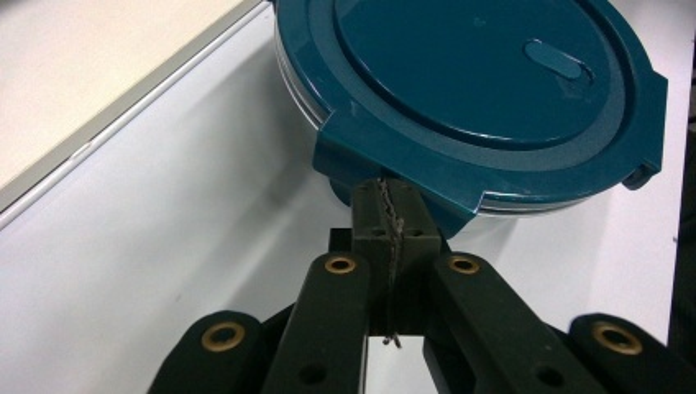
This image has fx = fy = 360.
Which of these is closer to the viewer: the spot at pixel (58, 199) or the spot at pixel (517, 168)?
spot at pixel (517, 168)
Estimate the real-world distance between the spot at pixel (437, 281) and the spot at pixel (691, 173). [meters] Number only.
0.299
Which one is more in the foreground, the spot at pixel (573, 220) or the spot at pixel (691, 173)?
spot at pixel (573, 220)
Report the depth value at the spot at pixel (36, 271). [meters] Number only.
0.132
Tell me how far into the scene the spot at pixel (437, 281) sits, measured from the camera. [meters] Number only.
0.068
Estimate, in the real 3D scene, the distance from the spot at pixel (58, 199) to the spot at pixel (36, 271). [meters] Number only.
0.030
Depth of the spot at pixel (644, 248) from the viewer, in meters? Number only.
0.181
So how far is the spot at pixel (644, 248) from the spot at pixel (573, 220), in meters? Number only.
0.039
